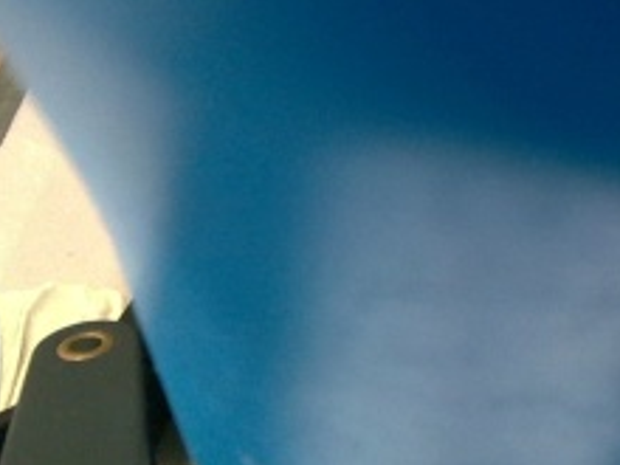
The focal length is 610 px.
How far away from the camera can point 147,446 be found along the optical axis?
0.068 m

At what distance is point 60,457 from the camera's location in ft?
0.213

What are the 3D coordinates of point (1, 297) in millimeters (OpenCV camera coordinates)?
(-212, 44, 435)

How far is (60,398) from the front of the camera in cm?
7.3

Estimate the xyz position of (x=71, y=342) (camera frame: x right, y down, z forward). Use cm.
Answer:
(-3.1, 1.4, 8.3)

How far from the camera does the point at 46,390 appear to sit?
74mm

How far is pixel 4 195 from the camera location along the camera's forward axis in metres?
1.253

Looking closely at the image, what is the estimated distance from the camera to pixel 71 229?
46.41 inches

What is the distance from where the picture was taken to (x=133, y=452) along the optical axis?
0.215 ft

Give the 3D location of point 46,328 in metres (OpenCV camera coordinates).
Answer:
(-0.168, 0.061, 0.404)

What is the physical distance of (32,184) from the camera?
1267 millimetres

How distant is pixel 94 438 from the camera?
6.8 cm
